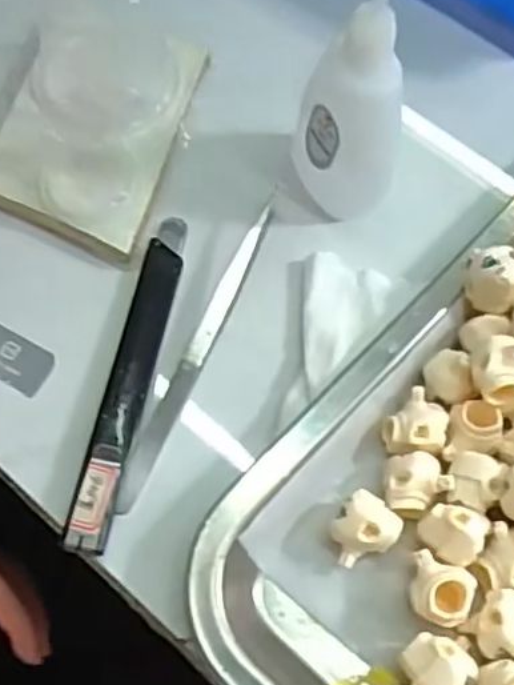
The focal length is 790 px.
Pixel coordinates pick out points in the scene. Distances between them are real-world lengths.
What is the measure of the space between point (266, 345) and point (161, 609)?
4.13 inches

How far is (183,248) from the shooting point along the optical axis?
0.310 metres

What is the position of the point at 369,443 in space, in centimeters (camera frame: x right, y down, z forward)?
(4.0, 3.6, 27.9)

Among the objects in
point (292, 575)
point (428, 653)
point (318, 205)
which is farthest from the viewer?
point (318, 205)

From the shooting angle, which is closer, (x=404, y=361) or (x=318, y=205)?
(x=404, y=361)

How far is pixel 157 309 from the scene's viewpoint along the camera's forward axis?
0.962 ft

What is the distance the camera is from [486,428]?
269 mm

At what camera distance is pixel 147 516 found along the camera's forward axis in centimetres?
26.8

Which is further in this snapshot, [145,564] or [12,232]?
[12,232]

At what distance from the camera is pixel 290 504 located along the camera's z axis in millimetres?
265

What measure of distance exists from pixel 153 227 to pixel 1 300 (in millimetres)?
64

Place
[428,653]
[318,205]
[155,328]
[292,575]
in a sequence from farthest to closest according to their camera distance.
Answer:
1. [318,205]
2. [155,328]
3. [292,575]
4. [428,653]

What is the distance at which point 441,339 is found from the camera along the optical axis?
0.291m

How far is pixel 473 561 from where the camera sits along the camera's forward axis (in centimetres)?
25.3

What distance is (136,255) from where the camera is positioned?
12.08 inches

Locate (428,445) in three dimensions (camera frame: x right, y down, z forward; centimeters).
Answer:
(5.9, 3.5, 27.0)

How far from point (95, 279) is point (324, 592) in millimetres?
143

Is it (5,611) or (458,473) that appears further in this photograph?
(5,611)

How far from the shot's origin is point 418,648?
241mm

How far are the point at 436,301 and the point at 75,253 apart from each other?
138 millimetres

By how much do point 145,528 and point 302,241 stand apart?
0.129 meters

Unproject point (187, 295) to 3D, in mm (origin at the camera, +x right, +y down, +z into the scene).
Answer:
(-26, -18, 302)

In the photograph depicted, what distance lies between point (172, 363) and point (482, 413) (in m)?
0.110
